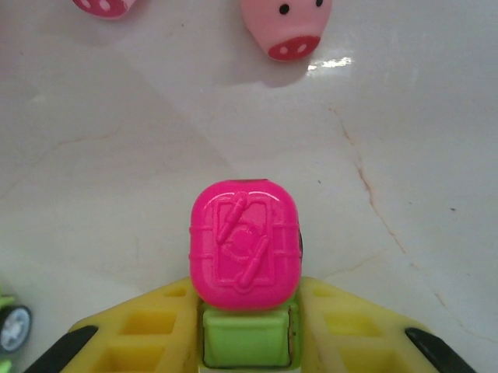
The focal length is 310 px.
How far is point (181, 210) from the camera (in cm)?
10.1
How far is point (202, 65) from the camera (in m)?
0.110
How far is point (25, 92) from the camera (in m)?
0.106
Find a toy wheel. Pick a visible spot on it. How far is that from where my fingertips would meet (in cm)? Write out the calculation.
Where the fingertips would meet: at (251, 295), depth ≈ 9.4 cm
Toy wheel: at (14, 316), depth ≈ 8.6 cm
Forward = object depth − fingertip depth = 8.6 − 9.4 = -0.8 cm
Right of the fingertips ≈ -6.8 cm
Down from the fingertips ≈ 0.3 cm
Total distance = √(forward² + right² + down²) = √((-0.8)² + (-6.8)² + 0.3²) = 6.9 cm
